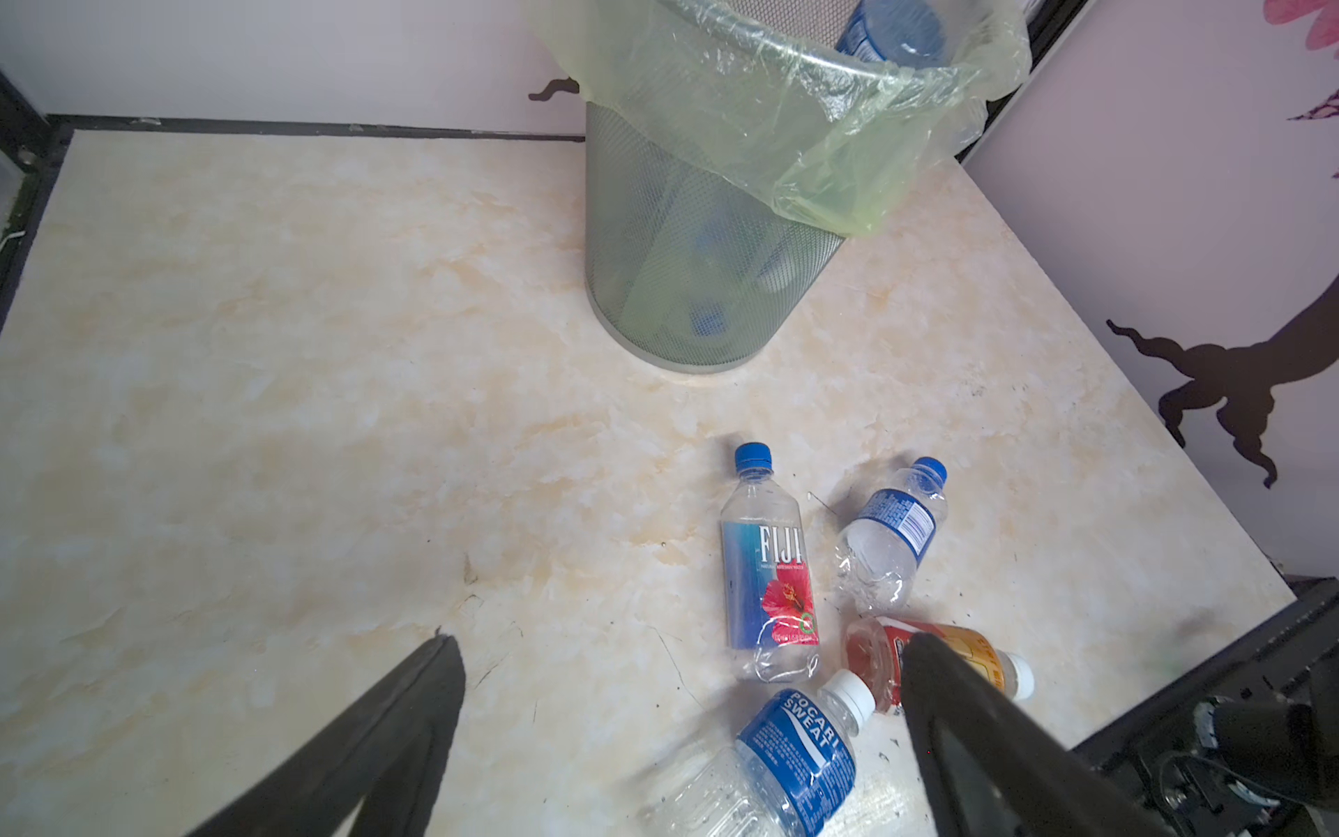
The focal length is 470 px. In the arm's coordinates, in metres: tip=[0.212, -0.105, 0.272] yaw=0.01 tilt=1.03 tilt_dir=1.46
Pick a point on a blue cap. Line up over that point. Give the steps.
Blue cap: at (750, 455)
Where the gripper would land: (595, 695)
Gap right in the picture ≈ 0.111 m
Gap up in the picture ≈ 0.157 m
Picture right, in the arm's axes = (cos(yaw), sin(yaw)) = (cos(0.01), sin(0.01)) = (1.000, 0.010)
Picture up, in the arm's axes = (-sin(yaw), cos(yaw)) = (-0.010, 1.000)
Move = gap right × picture right + gap up × picture up = 0.111 × (1.000, 0.010) + 0.157 × (-0.010, 1.000) = (0.109, 0.158) m
Goal = tip + move = (0.212, -0.105) + (0.109, 0.158) = (0.321, 0.053) m
Distance to move = √(0.109² + 0.158²) = 0.192 m
Already lined up (within 0.02 m)? 0.192 ≥ 0.02, so no
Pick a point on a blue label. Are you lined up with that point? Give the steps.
Blue label: at (792, 736)
Where the gripper would land: (595, 695)
Gap right in the picture ≈ 0.116 m
Gap up in the picture ≈ -0.022 m
Picture right, in the arm's axes = (cos(yaw), sin(yaw)) = (cos(0.01), sin(0.01)) = (1.000, 0.010)
Picture up, in the arm's axes = (-sin(yaw), cos(yaw)) = (-0.010, 1.000)
Move = gap right × picture right + gap up × picture up = 0.116 × (1.000, 0.010) + (-0.022) × (-0.010, 1.000) = (0.116, -0.021) m
Goal = tip + move = (0.212, -0.105) + (0.116, -0.021) = (0.328, -0.126) m
Distance to move = √(0.116² + (-0.021)²) = 0.118 m
Lined up (within 0.02 m)? 0.118 ≥ 0.02, so no
